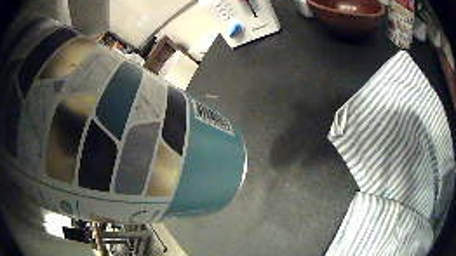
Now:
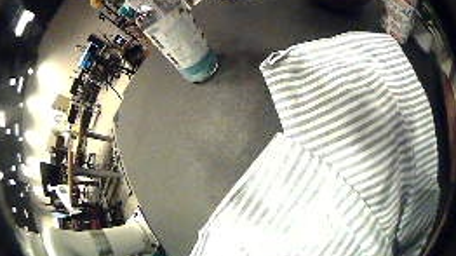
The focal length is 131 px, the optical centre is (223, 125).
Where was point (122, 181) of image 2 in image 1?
[154, 239]
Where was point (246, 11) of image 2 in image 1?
[269, 60]
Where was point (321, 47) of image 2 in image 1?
[365, 95]
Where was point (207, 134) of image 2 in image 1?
[289, 212]
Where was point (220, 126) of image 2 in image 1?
[300, 201]
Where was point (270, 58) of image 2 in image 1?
[335, 124]
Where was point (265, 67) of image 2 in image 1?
[334, 136]
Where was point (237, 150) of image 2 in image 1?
[324, 218]
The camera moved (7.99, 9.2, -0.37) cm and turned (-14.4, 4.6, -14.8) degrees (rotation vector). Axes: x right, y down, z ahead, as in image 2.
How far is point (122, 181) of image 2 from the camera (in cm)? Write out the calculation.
Match in image 1: (154, 239)
Lens distortion: too large to triangulate
Estimated depth ≈ 157.5 cm
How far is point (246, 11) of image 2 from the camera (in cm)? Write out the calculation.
Match in image 1: (269, 60)
Lens distortion: too large to triangulate
Estimated depth ≈ 26.1 cm
